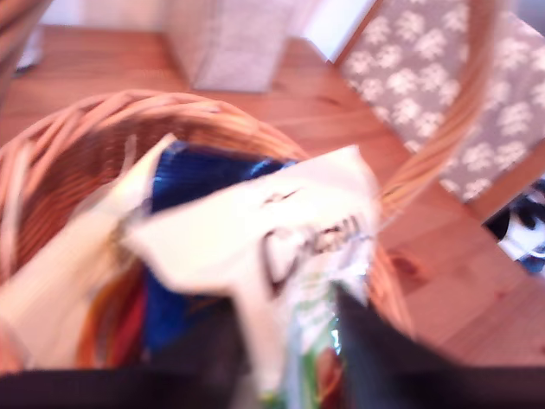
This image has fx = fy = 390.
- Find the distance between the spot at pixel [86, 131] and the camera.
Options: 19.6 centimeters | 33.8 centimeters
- 19.6 centimeters
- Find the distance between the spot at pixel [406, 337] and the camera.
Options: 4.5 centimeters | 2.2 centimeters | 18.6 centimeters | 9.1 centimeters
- 9.1 centimeters
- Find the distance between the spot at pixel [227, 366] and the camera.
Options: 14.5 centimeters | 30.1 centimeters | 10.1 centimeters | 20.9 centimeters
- 10.1 centimeters
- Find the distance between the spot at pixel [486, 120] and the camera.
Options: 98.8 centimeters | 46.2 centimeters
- 46.2 centimeters
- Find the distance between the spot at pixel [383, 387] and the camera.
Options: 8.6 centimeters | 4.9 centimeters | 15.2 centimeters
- 8.6 centimeters
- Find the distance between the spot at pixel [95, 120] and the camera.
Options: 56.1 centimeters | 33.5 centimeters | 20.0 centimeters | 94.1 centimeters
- 20.0 centimeters
